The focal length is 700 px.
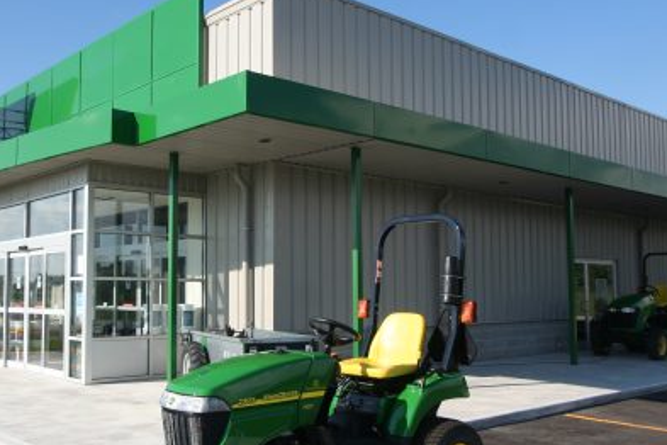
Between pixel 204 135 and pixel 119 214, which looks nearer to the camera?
pixel 204 135

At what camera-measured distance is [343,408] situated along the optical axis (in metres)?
4.48

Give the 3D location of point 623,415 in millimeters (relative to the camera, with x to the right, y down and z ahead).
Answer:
(3396, 2274, 8542)

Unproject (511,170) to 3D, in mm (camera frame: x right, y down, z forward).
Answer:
(2816, -828, 11459)

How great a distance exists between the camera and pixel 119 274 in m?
10.3

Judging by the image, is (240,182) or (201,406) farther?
(240,182)

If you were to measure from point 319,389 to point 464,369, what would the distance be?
848 centimetres

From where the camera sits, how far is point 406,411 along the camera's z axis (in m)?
4.30

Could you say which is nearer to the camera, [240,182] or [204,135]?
[204,135]

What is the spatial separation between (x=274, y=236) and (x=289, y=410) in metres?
6.02

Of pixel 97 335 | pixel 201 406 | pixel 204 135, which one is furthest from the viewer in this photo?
pixel 97 335

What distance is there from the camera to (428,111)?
1190 cm

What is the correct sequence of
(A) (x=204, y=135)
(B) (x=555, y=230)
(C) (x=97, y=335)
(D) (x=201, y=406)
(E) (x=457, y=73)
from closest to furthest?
(D) (x=201, y=406), (A) (x=204, y=135), (C) (x=97, y=335), (E) (x=457, y=73), (B) (x=555, y=230)

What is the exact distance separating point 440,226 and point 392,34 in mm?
3548

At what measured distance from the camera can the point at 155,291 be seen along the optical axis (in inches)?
420

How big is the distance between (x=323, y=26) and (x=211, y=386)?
7.67 meters

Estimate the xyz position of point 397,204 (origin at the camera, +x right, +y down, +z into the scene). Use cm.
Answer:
(106, -30, 1193)

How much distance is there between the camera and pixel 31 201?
1161cm

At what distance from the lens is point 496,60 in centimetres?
1366

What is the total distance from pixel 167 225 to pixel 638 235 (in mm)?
13431

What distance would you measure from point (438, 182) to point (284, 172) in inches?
137

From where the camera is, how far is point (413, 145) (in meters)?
9.14

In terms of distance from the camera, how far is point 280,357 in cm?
396
